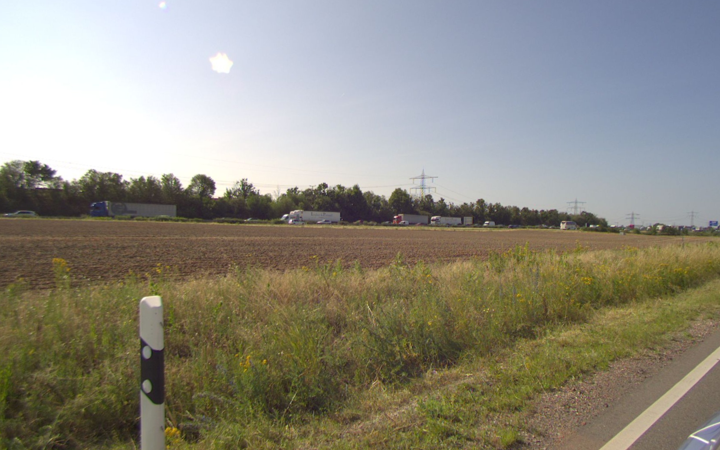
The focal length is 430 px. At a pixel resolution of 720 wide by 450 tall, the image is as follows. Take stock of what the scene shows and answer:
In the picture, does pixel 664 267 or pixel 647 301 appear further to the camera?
pixel 664 267

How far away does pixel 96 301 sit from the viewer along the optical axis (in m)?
5.21

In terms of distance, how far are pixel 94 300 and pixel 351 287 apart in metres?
3.54

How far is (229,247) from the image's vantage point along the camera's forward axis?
16.2 m

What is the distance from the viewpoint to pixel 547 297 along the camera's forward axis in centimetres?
761

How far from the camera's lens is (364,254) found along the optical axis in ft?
51.4

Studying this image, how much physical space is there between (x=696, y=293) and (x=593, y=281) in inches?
153

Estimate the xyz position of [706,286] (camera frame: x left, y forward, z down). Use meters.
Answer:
(-9.92, 12.41, 1.70)

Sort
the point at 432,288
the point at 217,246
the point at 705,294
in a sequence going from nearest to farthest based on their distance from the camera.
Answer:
the point at 432,288 < the point at 705,294 < the point at 217,246

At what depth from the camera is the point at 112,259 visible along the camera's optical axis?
11260 millimetres

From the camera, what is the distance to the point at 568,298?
26.3 feet

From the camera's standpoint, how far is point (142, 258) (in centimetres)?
1173

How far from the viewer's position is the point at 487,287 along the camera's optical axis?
8.30 meters

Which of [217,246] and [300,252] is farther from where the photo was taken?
[217,246]

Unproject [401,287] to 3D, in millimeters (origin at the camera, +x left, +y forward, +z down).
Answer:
(-700, 7306, 1023)

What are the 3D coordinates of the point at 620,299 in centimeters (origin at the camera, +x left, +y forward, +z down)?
(-553, 919, 153)

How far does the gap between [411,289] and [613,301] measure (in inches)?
200

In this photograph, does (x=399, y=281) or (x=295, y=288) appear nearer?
(x=295, y=288)

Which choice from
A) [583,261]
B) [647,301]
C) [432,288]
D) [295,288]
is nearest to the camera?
[295,288]

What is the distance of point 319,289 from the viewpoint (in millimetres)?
6889

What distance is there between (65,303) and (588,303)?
8651 mm

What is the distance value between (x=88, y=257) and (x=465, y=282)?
9.91 meters

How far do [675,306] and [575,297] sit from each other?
6.07 ft
